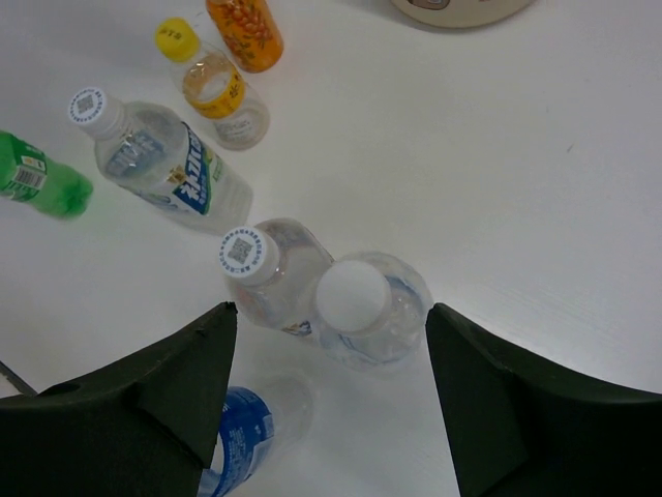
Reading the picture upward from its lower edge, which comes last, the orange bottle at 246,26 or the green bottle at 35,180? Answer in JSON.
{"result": "the orange bottle"}
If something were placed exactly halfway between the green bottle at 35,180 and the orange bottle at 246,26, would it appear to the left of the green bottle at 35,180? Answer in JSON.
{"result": "no"}
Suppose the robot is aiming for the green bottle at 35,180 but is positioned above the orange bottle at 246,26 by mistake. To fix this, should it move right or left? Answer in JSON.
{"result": "left"}
